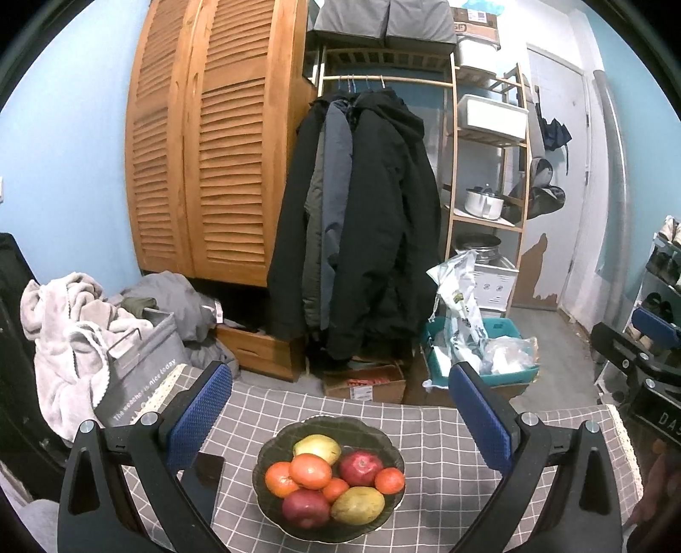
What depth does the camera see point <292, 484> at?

31.0 cm

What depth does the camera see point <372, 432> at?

40.6 cm

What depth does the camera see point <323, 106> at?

61.4 cm

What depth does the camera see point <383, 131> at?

58.1 cm

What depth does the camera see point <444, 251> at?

84.4 cm

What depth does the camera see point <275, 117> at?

59.9 cm

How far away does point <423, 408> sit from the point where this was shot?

47.7 cm

